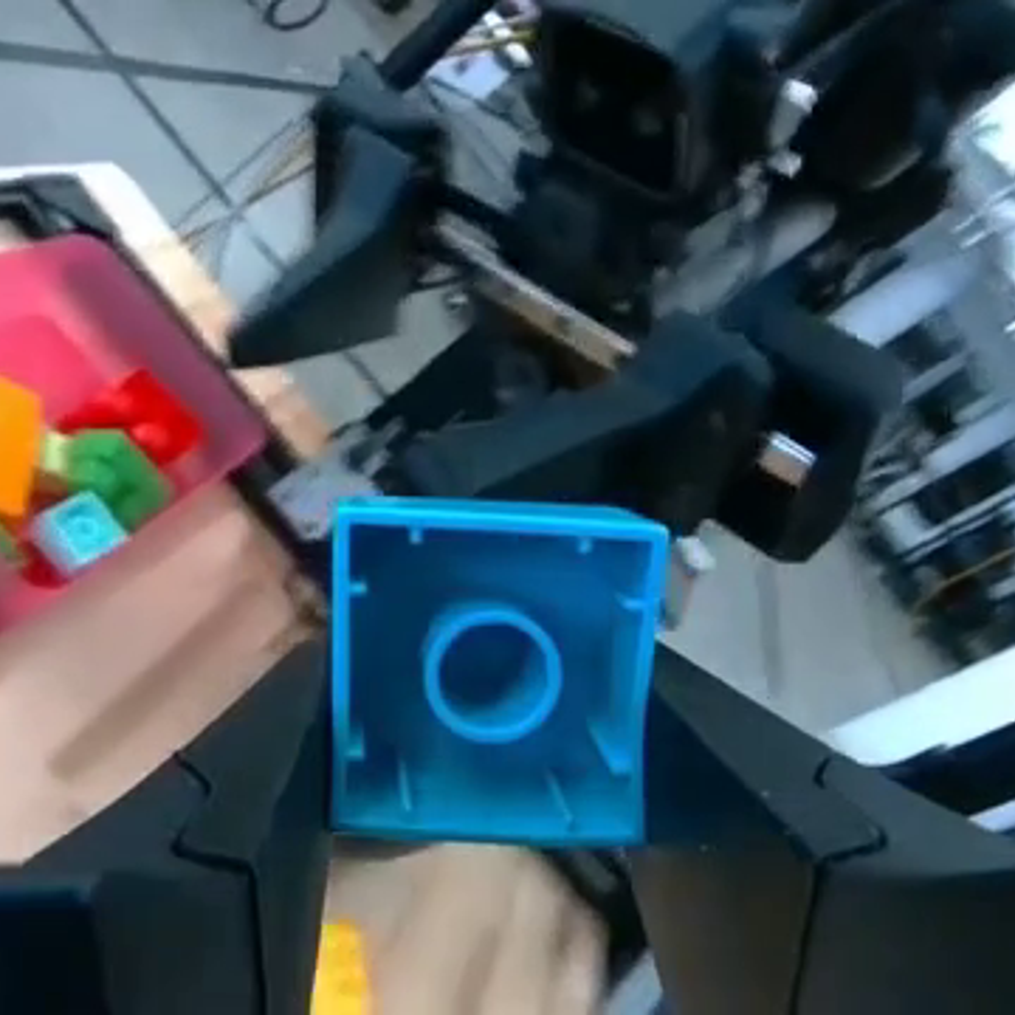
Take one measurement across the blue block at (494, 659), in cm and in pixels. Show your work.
Real size ≈ 3.5 cm
Edges: (489, 840), (500, 501)
Size in pixels = √((500 − 489)² + (840 − 501)²) = 339 px
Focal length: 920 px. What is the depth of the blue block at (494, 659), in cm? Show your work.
Distance = focal length × real size ÷ size in pixels = 920 × 3.5 ÷ 339 = 9.5 cm
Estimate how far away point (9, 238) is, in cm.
65.8
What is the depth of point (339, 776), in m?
0.09
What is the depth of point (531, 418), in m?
0.21
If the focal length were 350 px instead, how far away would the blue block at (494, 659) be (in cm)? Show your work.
Distance = focal length × real size ÷ size in pixels = 350 × 3.5 ÷ 339 = 3.6 cm
